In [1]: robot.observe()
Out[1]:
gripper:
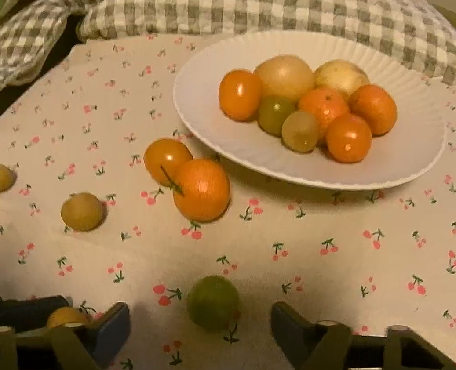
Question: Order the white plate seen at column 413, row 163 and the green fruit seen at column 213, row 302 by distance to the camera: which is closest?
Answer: The green fruit

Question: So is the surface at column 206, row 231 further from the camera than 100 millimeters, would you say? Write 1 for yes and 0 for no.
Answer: 1

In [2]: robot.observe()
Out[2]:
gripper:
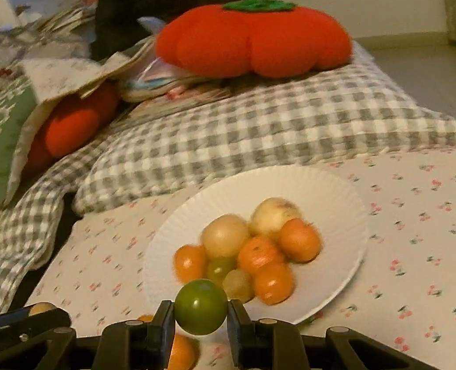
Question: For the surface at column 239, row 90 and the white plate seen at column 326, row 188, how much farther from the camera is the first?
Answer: 244 millimeters

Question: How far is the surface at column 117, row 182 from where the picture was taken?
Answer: 486 millimeters

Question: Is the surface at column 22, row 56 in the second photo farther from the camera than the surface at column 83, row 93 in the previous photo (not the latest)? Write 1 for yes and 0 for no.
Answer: 1

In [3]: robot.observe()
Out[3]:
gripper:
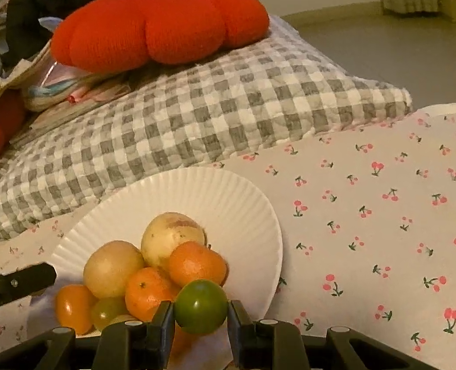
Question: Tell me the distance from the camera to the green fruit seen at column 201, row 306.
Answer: 124 millimeters

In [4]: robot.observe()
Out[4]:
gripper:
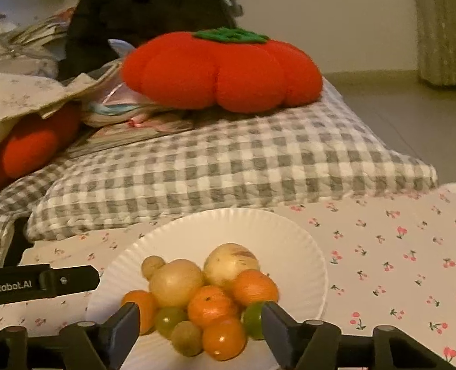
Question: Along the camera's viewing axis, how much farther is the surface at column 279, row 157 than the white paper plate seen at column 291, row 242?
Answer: 123 millimeters

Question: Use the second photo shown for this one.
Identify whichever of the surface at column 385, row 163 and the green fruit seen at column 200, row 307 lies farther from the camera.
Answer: The surface at column 385, row 163

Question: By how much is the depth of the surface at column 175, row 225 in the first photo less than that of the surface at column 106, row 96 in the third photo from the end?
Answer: 482 millimeters

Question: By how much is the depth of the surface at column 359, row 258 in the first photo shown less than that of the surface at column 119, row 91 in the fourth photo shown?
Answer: 466 millimeters

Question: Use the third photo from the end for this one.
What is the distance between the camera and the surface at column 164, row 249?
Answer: 321 millimeters

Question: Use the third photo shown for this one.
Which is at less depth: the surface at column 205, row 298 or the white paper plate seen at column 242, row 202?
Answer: The surface at column 205, row 298

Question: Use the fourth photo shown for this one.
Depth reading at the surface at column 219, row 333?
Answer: 206 millimeters

